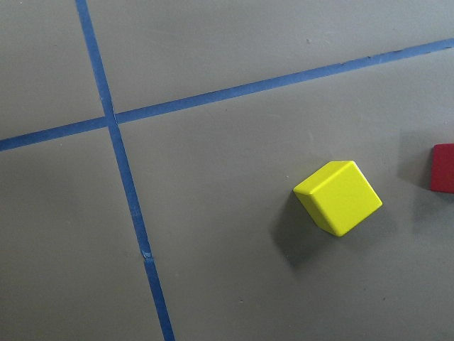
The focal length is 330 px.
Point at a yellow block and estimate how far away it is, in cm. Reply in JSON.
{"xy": [338, 197], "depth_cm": 28.5}
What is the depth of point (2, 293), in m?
0.302
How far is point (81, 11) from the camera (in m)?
0.304
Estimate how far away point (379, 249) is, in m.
0.341
